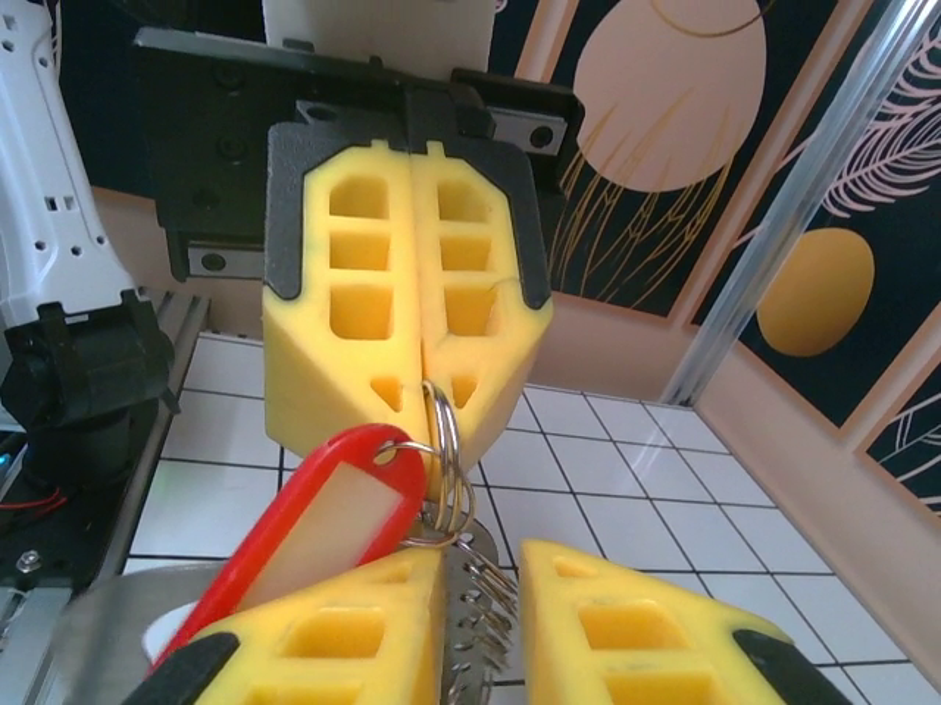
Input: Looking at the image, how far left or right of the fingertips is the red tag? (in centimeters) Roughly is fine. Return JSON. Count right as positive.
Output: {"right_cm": -2}
